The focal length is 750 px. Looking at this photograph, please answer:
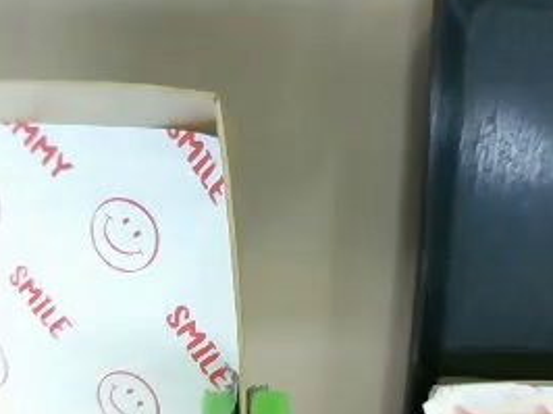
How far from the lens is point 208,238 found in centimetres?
15.6

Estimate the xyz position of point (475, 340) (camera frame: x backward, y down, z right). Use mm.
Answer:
(-360, 65, 98)

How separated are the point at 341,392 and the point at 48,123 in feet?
0.849

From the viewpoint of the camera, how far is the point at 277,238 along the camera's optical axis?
0.361 metres

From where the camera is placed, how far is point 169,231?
158 millimetres

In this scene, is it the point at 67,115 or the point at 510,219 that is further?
the point at 510,219

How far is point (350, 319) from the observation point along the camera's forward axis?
36.8cm

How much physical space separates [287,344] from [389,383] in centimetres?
5.6

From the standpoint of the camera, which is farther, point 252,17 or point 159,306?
point 252,17

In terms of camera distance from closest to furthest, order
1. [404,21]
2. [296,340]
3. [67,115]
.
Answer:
[67,115], [404,21], [296,340]

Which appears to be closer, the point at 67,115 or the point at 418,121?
the point at 67,115

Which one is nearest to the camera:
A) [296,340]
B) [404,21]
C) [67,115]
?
[67,115]

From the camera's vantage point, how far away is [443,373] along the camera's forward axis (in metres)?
0.364

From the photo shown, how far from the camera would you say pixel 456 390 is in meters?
0.332

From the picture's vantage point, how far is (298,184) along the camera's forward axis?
14.00 inches

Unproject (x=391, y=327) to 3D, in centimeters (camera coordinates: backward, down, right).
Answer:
(-36.7, 5.9, 5.7)

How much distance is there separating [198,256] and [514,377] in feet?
0.843

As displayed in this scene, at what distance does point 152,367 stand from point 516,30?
0.801ft

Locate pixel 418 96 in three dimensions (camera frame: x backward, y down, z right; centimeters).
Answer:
(-34.3, -5.1, 6.6)

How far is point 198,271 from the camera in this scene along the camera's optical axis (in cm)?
15.8

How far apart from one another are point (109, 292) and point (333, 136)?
0.203 m

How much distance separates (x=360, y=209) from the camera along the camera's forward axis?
1.167 feet

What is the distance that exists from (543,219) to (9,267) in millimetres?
259
